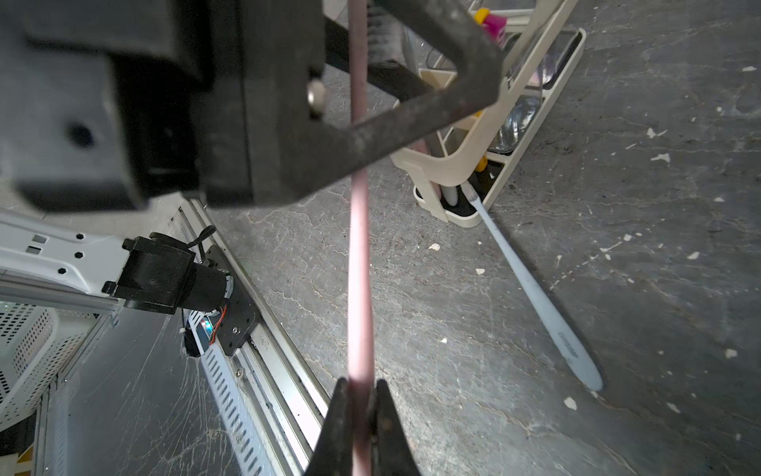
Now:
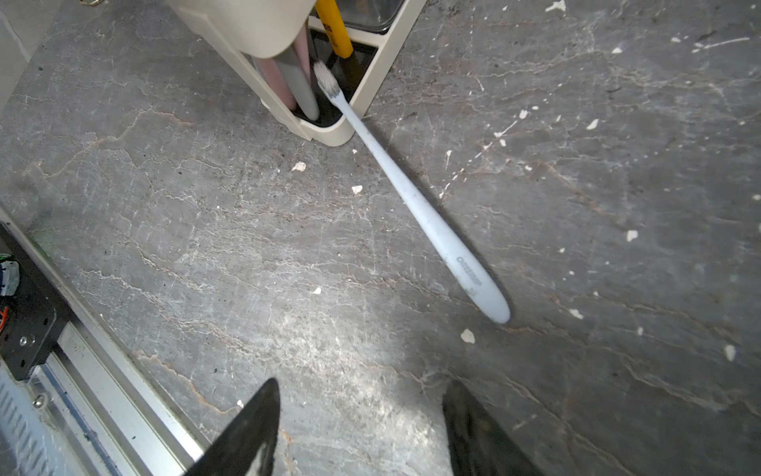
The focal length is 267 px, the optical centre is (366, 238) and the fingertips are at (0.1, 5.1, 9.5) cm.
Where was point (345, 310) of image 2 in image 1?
[466, 360]
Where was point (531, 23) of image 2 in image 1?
[637, 168]
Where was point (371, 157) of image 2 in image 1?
[494, 249]
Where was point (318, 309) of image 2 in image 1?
[444, 355]
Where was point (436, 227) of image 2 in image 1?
[547, 312]
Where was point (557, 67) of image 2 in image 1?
[660, 205]
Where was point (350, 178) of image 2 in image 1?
[475, 262]
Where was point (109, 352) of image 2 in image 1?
[284, 350]
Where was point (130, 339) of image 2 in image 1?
[301, 344]
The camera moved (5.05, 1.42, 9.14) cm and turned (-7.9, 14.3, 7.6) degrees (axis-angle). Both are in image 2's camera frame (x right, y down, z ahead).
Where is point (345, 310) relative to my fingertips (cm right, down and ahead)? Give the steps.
Same point in image 1: (466, 360)
Lens distortion: small
Without the rotation = (466, 360) rotated by (7.9, -14.3, -7.6) degrees = (403, 303)
Parallax in x = 403 - 345 = 58 px
Pixels from centre = 403 - 366 = 37 px
Depth = (focal length · move right - pixels from centre · move ahead) / parallax = (267 · 5.05 - 37 · 9.14) / 58 = (1348.35 - 338.18) / 58 = 1010.17 / 58 = 17.4 cm
Right of the camera ≈ -1.3 cm
Down from the camera ≈ 4.4 cm
Offset = (right, down, depth) - fingertips = (-1.3, 4.4, 17.4) - (0.1, 5.1, 9.5) = (-1.4, -0.7, 7.9) cm
Would closing now pinch that exact spot? no
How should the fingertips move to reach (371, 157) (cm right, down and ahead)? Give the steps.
Same point in image 1: (494, 249)
Lens distortion: small
Without the rotation = (494, 249) rotated by (7.9, -14.3, -7.6) degrees = (418, 201)
Parallax in x = 418 - 371 = 47 px
Pixels from centre = 418 - 366 = 52 px
Depth = (focal length · move right - pixels from centre · move ahead) / parallax = (267 · 5.05 - 52 · 9.14) / 47 = (1348.35 - 475.28) / 47 = 873.07 / 47 = 18.6 cm
Right of the camera ≈ 0.3 cm
Down from the camera ≈ -5.3 cm
Offset = (right, down, depth) - fingertips = (0.3, -5.3, 18.6) - (0.1, 5.1, 9.5) = (0.2, -10.4, 9.1) cm
Would closing now pinch that exact spot? no
